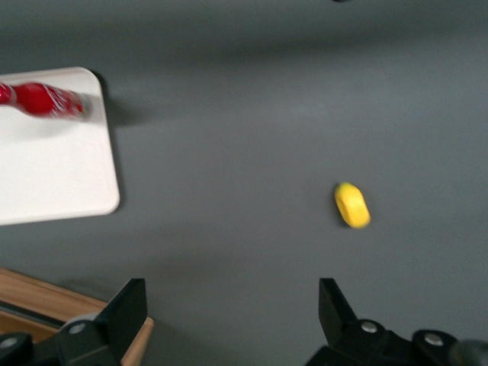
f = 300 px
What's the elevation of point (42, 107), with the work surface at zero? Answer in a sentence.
It's 117 millimeters up.

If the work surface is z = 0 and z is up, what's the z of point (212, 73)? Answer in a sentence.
It's 0 millimeters up.

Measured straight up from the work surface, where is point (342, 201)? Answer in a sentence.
It's 36 millimeters up.

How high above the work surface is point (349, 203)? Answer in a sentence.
It's 46 millimeters up.

